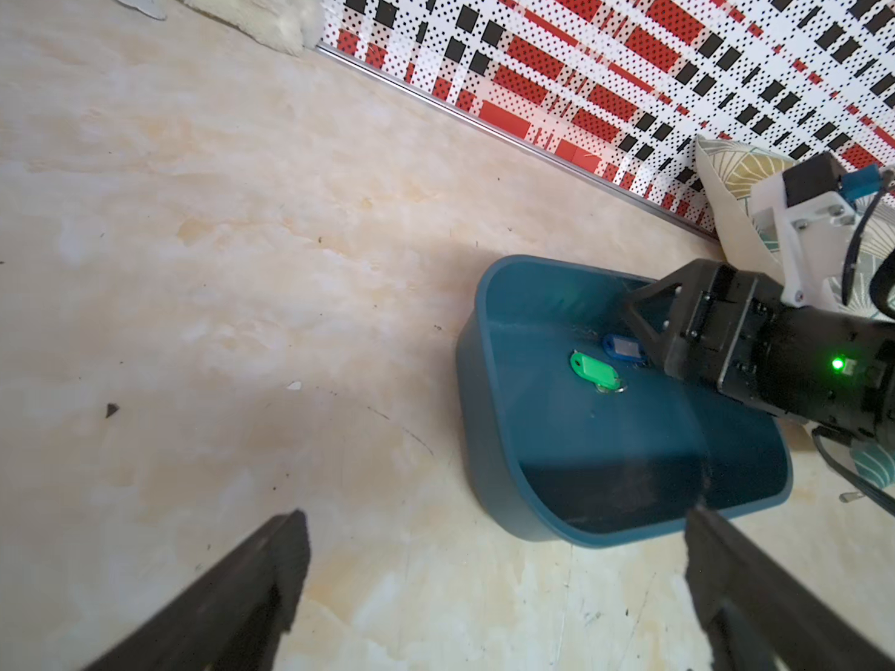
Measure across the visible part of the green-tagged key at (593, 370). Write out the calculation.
Actual size ≈ 5.3 cm
Opposite edges: (570, 356), (623, 388)
Size in pixels = √((623 - 570)² + (388 - 356)²) = 62 px
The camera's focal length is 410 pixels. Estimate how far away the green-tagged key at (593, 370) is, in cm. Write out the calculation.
Distance = focal length × actual size / size in pixels = 410 × 5.3 / 62 = 35.0 cm
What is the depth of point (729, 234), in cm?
51.4
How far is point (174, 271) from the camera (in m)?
0.229
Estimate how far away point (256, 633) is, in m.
0.083
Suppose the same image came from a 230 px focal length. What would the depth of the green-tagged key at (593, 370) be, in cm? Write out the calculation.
Distance = focal length × actual size / size in pixels = 230 × 5.3 / 62 = 19.7 cm
